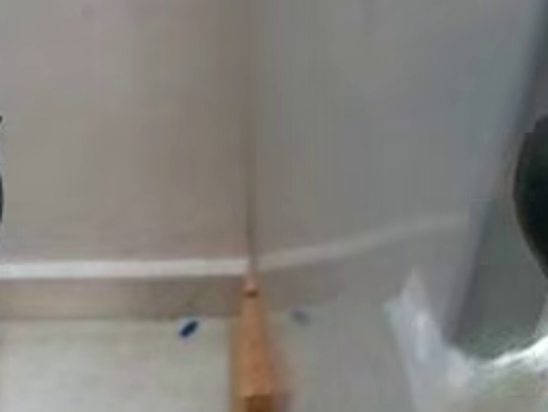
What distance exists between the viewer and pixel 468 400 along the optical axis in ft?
0.639

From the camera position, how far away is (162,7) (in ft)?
2.108

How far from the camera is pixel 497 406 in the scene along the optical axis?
196 millimetres

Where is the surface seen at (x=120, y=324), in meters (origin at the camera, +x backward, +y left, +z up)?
(-0.943, 0.170, -0.129)

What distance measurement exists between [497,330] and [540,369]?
0.049 feet

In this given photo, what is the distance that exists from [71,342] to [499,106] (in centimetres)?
84.9

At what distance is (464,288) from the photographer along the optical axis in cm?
17.2

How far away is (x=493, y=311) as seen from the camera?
0.175 metres

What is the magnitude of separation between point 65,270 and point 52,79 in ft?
0.850

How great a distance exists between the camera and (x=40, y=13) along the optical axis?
2.098 ft

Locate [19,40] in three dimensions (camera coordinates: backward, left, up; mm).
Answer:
(-660, 206, 133)

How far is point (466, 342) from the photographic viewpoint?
0.184 metres

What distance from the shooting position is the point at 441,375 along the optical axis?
0.639 feet

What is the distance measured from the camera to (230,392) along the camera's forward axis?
90.1 cm

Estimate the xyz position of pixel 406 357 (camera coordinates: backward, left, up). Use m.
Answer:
(-0.215, -0.032, -0.036)
